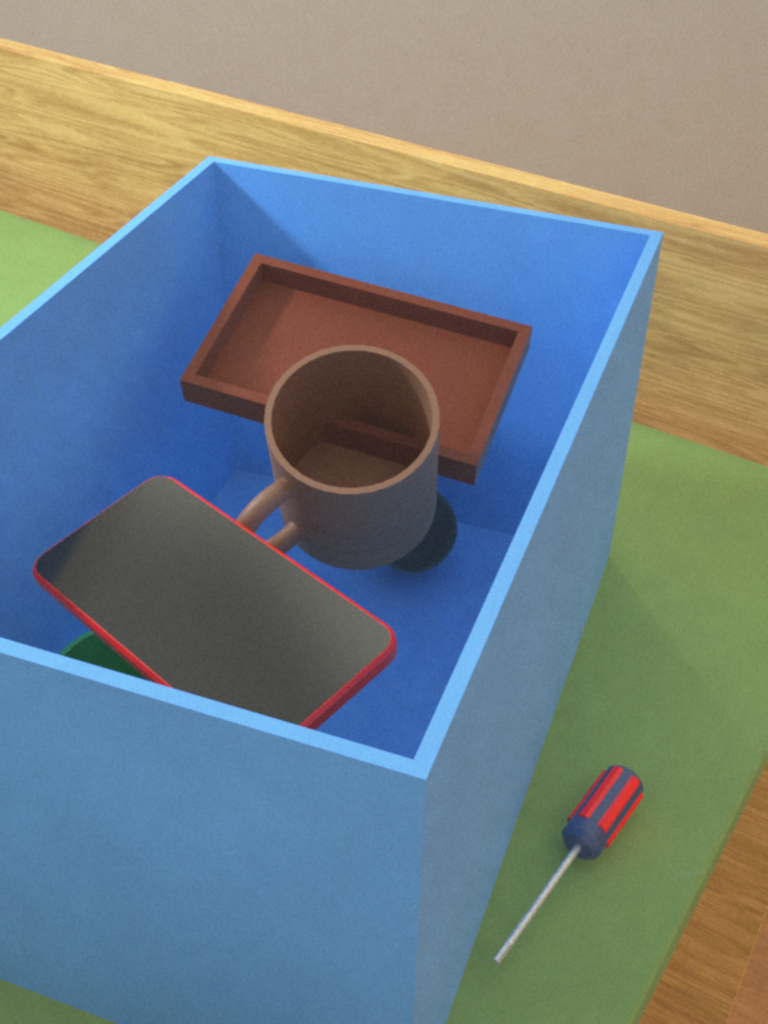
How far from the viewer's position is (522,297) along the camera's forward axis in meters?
0.68

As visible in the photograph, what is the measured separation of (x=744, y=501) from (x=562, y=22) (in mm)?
2066

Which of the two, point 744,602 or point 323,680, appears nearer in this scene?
point 323,680

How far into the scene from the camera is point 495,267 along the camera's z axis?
676 millimetres

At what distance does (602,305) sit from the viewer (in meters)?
0.67

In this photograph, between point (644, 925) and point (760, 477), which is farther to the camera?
point (760, 477)

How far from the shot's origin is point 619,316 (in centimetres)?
56.8

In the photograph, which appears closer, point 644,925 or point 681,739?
point 644,925

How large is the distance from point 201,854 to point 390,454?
24.4cm

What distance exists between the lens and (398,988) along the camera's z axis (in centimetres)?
43.1

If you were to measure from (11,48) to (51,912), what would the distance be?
864 mm

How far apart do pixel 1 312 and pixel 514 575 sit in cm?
69.9

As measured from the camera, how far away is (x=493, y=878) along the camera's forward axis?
57.7 cm

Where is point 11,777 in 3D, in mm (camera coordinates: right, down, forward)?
(-132, 94, 439)

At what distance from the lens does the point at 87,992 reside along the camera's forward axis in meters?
0.52

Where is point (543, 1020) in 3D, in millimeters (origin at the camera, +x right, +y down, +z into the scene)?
(69, 219, 533)

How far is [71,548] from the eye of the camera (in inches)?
20.95
